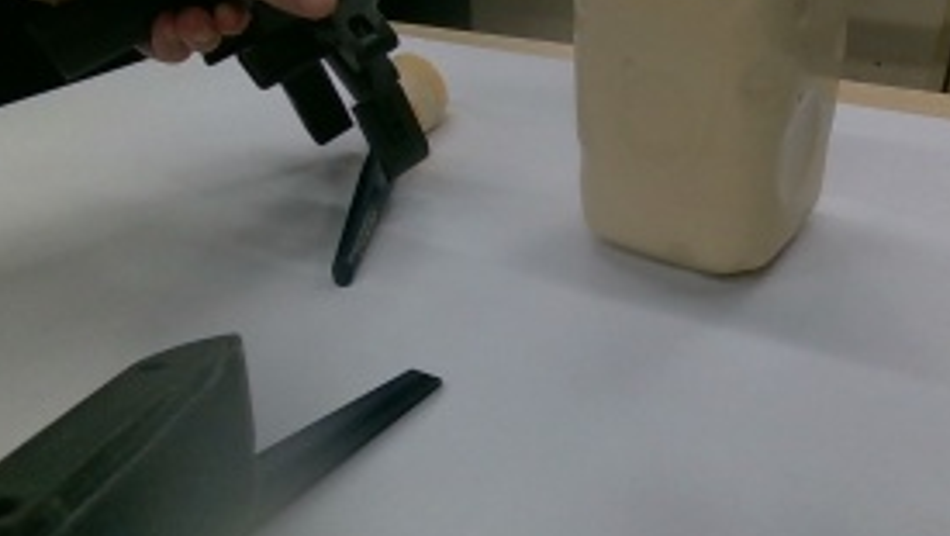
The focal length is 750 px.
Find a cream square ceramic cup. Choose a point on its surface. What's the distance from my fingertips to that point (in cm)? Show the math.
Where the fingertips would meet: pixel (607, 353), depth ≈ 11.2 cm
Cream square ceramic cup: pixel (709, 5), depth ≈ 22.7 cm
Forward = object depth − fingertip depth = 22.7 − 11.2 = 11.5 cm
Right of the fingertips ≈ 4.0 cm
Down from the fingertips ≈ -9.9 cm
Total distance = √(forward² + right² + down²) = √(11.5² + 4.0² + (-9.9)²) = 15.7 cm
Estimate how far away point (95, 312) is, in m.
0.294
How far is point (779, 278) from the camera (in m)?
0.284
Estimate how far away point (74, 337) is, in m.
0.281
